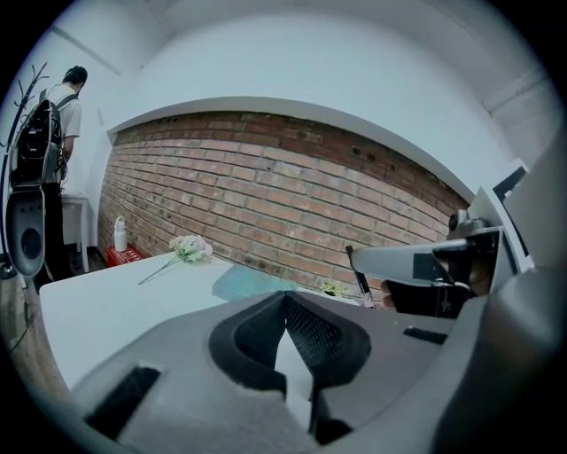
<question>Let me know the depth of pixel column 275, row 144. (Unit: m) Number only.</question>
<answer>0.534</answer>
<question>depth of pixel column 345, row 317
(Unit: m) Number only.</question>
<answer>0.060</answer>
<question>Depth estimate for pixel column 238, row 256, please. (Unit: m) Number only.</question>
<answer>0.562</answer>
